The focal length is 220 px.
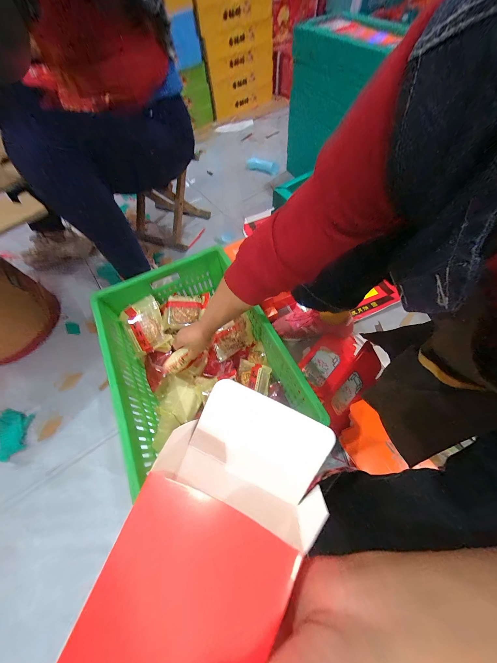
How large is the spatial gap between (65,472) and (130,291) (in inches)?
19.30

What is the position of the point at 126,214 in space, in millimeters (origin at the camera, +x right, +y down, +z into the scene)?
(-563, -539, 1032)

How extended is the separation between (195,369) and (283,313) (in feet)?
1.067

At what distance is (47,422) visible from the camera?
62.8 centimetres

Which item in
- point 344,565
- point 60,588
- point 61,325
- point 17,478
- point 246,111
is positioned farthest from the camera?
point 246,111

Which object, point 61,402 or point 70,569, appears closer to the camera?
point 70,569

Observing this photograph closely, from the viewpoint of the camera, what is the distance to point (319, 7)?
1496 millimetres

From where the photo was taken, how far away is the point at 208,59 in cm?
121.3

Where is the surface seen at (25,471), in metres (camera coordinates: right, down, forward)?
(-0.581, 0.365, 0.580)

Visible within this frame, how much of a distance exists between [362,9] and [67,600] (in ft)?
9.230

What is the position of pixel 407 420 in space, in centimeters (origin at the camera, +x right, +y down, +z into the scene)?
(32.2, 18.0, 45.0)

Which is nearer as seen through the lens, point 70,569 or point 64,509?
point 70,569

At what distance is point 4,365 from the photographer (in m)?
0.712

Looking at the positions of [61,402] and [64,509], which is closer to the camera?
[64,509]

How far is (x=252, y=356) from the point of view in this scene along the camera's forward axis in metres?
0.578

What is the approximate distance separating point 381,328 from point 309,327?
25.5cm

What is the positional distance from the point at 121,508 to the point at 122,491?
0.034 m

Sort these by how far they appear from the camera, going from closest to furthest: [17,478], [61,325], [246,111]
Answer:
[17,478] → [61,325] → [246,111]

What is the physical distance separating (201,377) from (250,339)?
16.4 cm

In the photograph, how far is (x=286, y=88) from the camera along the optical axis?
161.9 centimetres

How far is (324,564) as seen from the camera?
12.8 cm

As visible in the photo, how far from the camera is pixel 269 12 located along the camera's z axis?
1.263 metres

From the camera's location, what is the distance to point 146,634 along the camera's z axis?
13.0 cm
